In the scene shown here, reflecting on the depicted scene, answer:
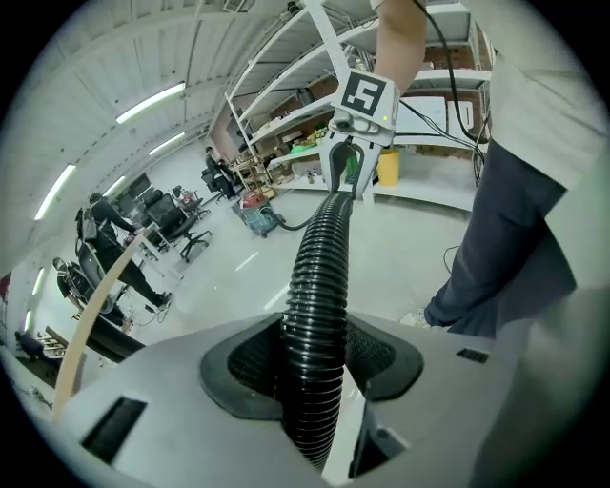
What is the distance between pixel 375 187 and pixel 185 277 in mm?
2399

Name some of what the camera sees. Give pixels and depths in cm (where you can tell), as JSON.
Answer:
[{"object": "hose", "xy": [319, 287]}, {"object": "vacuum cleaner", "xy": [259, 218], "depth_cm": 144.0}]

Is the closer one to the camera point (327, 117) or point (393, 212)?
point (393, 212)

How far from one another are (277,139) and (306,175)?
1212 millimetres

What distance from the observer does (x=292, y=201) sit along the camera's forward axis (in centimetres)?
203.8

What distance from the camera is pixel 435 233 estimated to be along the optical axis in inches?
32.58

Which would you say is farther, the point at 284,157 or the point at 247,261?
the point at 284,157

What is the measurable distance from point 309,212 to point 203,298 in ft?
4.589

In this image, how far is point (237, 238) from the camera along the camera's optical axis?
1730 mm

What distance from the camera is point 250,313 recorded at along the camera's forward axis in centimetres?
85.9

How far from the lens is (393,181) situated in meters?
1.082

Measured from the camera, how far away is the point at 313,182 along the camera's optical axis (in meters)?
1.785

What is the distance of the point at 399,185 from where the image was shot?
3.619ft

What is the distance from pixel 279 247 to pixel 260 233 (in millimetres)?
323

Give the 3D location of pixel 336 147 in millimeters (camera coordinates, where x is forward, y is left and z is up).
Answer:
(219, -48, 165)

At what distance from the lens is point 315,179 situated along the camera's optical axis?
5.763 feet

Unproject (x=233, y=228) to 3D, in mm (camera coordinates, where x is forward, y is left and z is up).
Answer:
(2061, 1146, 231)

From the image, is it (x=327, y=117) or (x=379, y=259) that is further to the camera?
(x=327, y=117)
